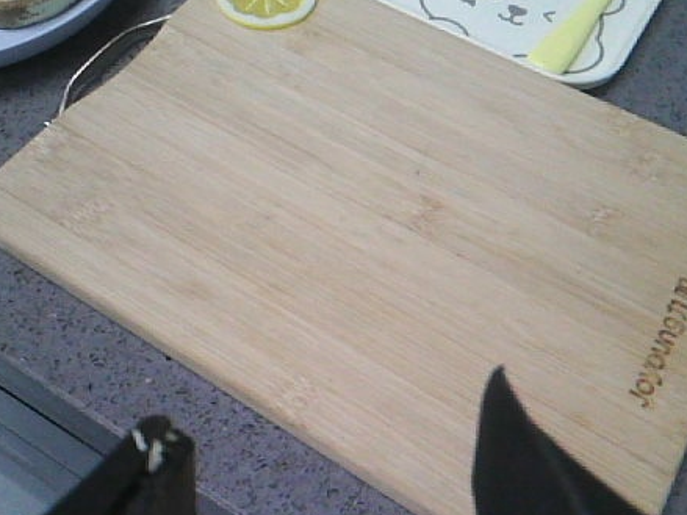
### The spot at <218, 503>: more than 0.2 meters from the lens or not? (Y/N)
Y.

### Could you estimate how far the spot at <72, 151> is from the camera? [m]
0.380 meters.

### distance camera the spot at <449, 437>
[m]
0.314 meters.

